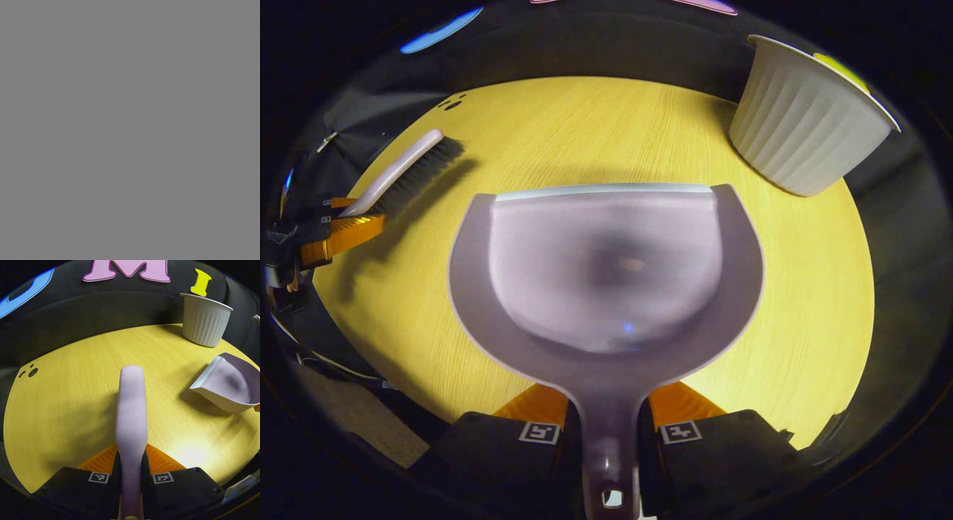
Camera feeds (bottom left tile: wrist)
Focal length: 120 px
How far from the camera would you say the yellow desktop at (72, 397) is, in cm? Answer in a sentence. The yellow desktop at (72, 397) sits 22.1 centimeters from the camera.
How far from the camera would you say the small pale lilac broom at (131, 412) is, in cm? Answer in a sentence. The small pale lilac broom at (131, 412) sits 11.1 centimeters from the camera.
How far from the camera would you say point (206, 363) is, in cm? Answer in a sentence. Point (206, 363) sits 26.3 centimeters from the camera.
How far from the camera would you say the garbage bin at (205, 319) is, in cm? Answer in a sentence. The garbage bin at (205, 319) sits 22.3 centimeters from the camera.
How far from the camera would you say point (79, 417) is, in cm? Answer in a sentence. Point (79, 417) sits 19.2 centimeters from the camera.
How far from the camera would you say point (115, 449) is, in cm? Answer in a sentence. Point (115, 449) sits 11.4 centimeters from the camera.
